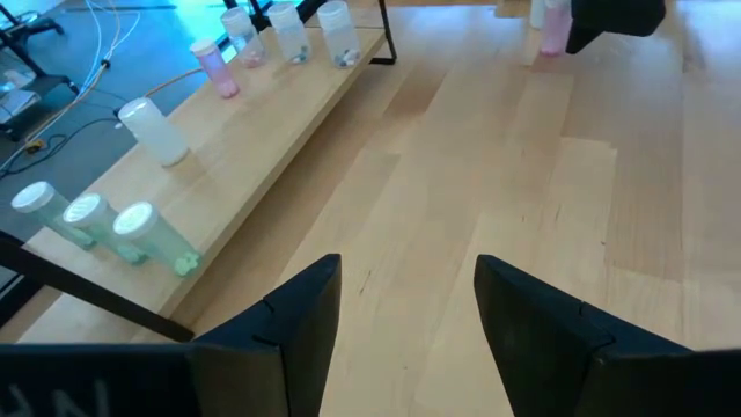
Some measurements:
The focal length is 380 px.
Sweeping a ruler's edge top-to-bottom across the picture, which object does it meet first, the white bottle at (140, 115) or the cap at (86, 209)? The white bottle.
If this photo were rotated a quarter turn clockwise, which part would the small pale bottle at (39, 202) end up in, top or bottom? Top.
